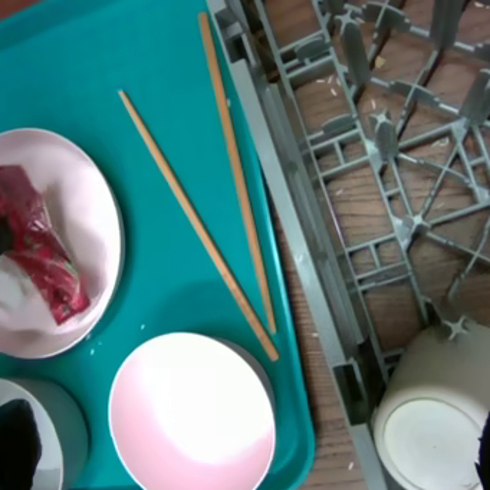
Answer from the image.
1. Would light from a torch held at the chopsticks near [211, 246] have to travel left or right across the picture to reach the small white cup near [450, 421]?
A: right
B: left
A
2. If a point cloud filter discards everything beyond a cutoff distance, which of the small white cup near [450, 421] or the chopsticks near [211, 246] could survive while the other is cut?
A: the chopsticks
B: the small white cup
B
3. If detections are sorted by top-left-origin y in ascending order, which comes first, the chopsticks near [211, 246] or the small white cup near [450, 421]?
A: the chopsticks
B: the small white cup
A
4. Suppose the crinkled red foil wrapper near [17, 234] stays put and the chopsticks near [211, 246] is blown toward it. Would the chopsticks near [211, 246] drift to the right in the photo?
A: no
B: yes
A
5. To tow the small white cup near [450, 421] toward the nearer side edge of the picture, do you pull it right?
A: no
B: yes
B
